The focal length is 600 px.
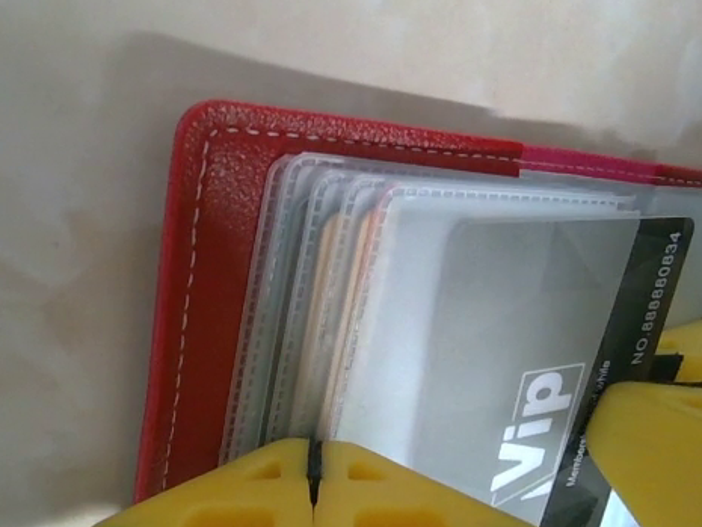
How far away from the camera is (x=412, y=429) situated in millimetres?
99

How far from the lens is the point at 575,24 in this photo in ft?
0.346

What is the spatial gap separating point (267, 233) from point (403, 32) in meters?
0.038

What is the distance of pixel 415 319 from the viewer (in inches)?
3.56

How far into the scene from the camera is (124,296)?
0.081 metres

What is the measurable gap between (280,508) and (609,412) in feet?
0.240

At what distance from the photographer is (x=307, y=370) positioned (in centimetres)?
8.6

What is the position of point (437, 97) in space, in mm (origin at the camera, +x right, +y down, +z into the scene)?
(14, -27, 96)

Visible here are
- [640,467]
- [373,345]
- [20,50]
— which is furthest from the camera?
[640,467]

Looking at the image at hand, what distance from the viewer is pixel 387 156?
8.6cm

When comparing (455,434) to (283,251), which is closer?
(283,251)

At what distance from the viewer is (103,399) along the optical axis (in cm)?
8.5

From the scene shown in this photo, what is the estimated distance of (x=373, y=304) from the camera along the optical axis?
0.282ft

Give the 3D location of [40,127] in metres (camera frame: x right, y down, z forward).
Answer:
(-0.038, -0.017, 0.069)

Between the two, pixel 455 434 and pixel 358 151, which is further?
pixel 455 434

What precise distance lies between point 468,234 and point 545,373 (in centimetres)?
3.6

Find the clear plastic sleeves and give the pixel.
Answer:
[290,281]

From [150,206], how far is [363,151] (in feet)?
0.100
